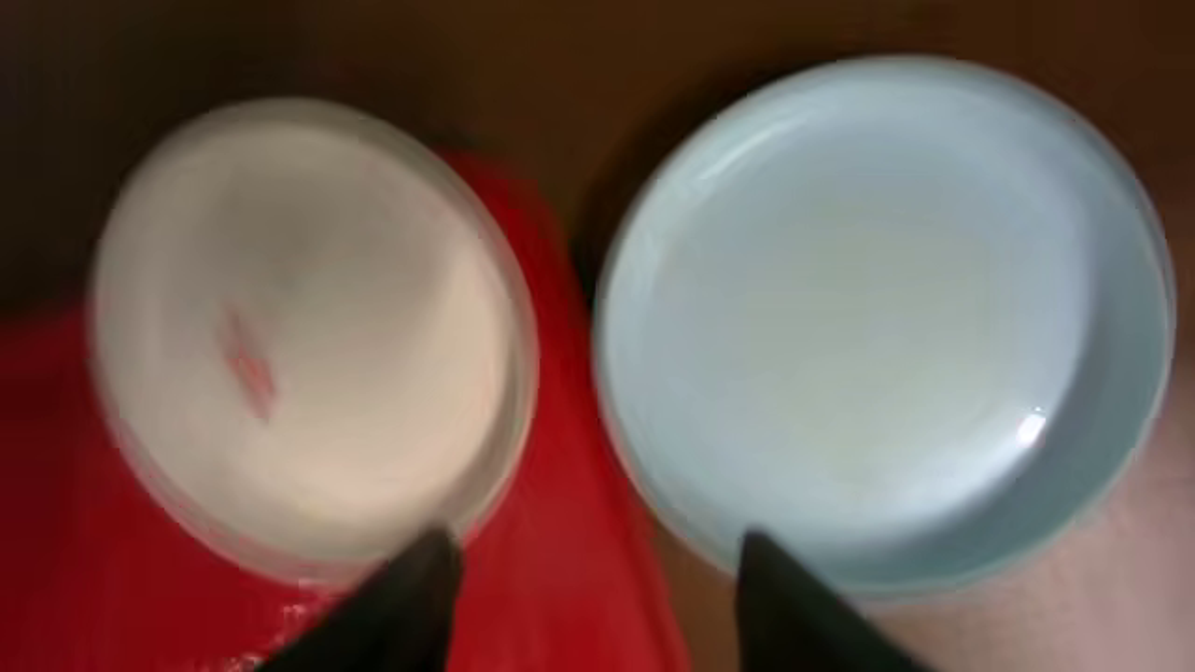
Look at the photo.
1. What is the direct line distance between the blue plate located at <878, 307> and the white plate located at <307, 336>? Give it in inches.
Approx. 9.3 inches.
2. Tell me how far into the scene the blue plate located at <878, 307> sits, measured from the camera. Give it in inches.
Approx. 8.9 inches.
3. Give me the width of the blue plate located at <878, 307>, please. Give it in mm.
Approx. 193 millimetres.
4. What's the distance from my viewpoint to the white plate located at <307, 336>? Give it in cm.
Approx. 26.6 centimetres.
